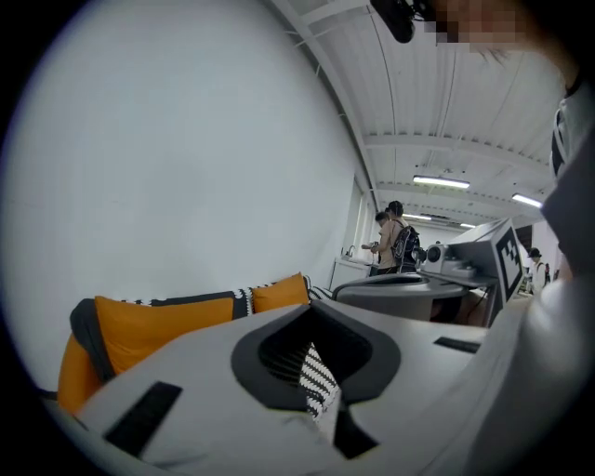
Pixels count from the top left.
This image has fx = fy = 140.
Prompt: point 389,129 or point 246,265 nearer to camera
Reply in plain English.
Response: Comparing how far point 389,129 and point 246,265 are from the camera, the nearer is point 246,265.

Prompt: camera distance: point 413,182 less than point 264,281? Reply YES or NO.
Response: NO

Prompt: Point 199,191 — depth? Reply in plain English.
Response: In camera coordinates, point 199,191 has a depth of 50.8 centimeters.

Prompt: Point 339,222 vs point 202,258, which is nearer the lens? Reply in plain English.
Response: Out of point 339,222 and point 202,258, closest to the camera is point 202,258.

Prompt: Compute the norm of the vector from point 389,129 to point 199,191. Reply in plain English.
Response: Straight-line distance, point 389,129 to point 199,191: 209.8 centimeters.

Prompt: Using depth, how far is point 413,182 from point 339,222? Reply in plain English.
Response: The segment joining point 413,182 and point 339,222 has a length of 190.5 centimeters.

